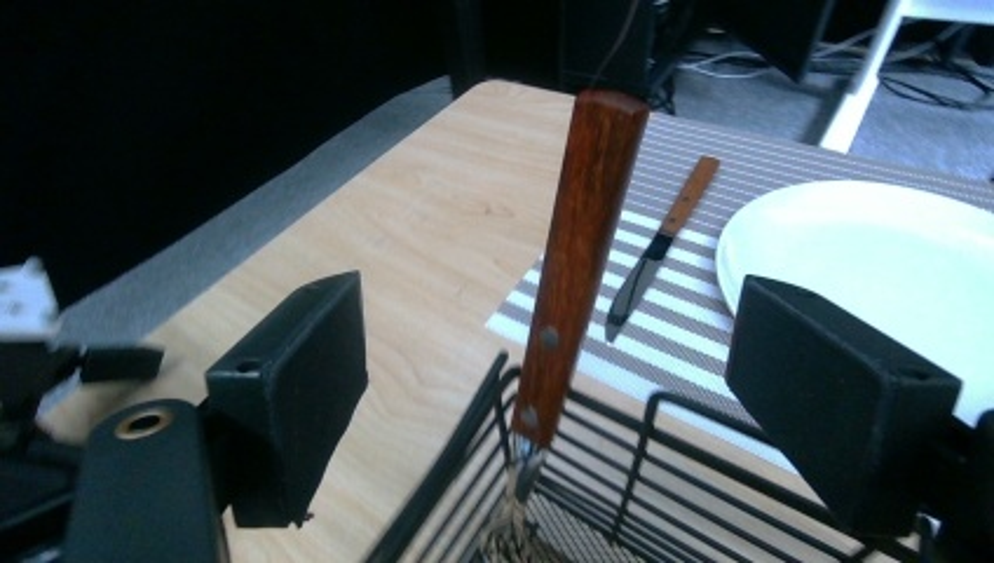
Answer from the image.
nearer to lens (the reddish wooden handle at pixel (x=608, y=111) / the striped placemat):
the reddish wooden handle
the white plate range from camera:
0.342 m
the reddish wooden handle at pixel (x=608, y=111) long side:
0.096 m
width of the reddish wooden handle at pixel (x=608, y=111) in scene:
0.015 m
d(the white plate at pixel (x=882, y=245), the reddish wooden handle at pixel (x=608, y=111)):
0.332 m
